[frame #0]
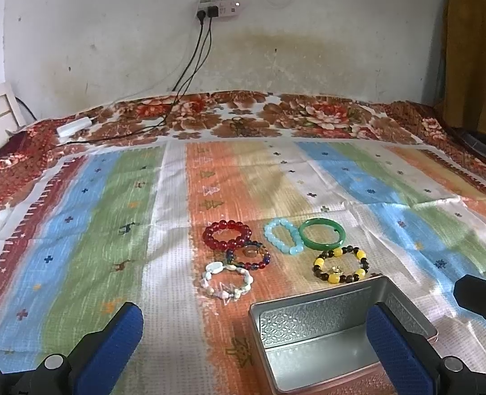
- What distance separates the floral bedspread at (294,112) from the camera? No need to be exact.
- Roughly 104 centimeters from the viewpoint.
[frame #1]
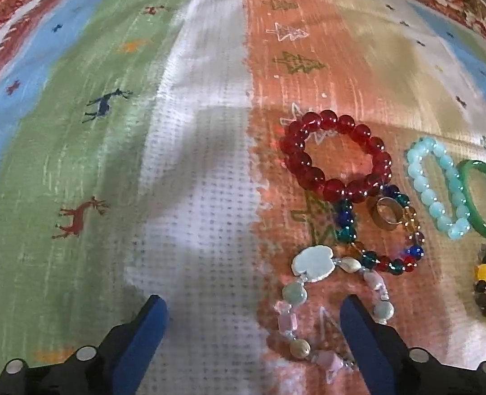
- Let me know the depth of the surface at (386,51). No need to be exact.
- It's 24 centimeters away.
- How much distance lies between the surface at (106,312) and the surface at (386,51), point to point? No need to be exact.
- Estimated: 34 centimeters.
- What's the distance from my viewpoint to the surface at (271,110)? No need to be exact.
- Roughly 18 centimeters.
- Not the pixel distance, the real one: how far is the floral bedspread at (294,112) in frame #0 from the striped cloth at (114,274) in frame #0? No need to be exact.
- Approximately 91 centimeters.
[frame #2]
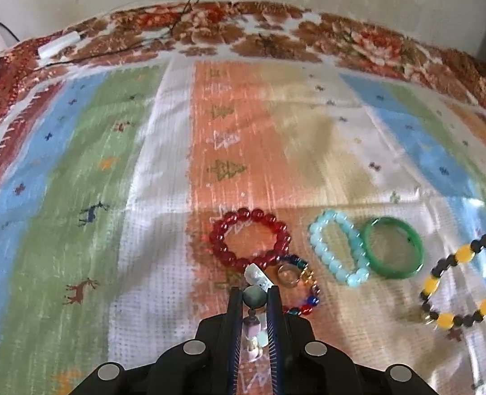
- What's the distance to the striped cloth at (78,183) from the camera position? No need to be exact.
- Around 28 centimeters.
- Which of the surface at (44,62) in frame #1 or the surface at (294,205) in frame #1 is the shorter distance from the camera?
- The surface at (294,205) in frame #1, it seems.
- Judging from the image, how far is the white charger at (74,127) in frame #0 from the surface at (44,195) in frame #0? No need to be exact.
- ~51 centimeters
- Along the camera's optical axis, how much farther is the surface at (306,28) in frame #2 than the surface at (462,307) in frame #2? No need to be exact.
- 52 centimeters behind.
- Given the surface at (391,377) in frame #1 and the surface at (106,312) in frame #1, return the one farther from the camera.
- The more distant is the surface at (106,312) in frame #1.
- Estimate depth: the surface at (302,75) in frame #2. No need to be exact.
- Estimated at 53 centimeters.
